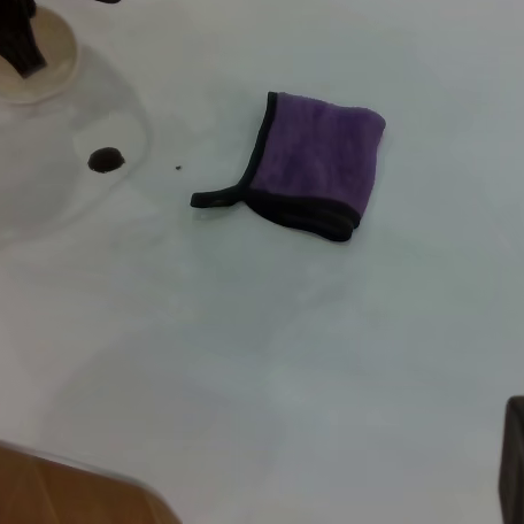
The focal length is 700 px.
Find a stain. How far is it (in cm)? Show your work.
Position in the image: (106, 159)
Edge pixels: (89, 168), (120, 152)
Size in pixels = sqrt((120 - 89)**2 + (168 - 152)**2) = 35 px
Physical size ~ 2.8 cm
Distance from the camera = focal length * physical size / size in pixels = 700 * 2.8 / 35 = 56.0 cm
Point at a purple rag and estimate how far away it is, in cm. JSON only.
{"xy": [308, 179], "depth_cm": 56.4}
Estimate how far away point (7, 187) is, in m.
0.55
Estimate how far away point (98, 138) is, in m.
0.59
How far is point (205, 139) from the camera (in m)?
0.60
